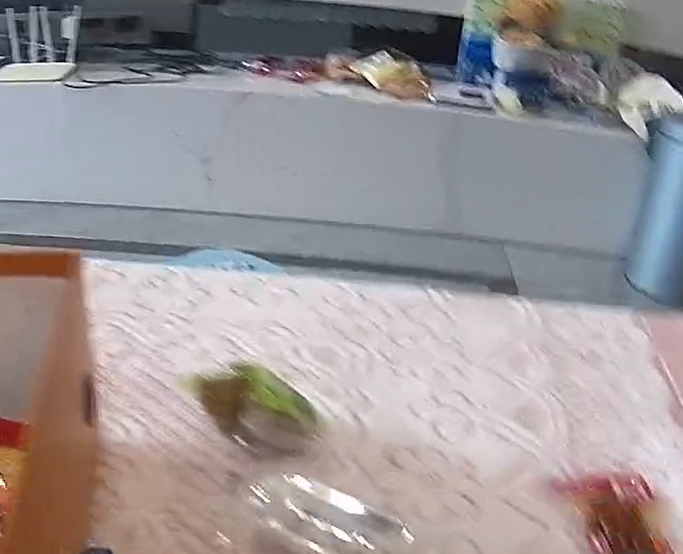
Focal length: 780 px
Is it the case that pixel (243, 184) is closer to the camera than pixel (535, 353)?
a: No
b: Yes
a
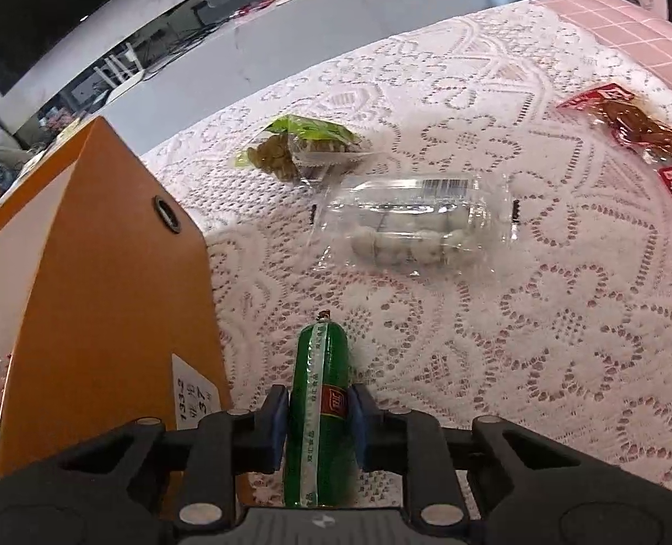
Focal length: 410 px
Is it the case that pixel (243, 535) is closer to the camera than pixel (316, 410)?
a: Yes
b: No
a
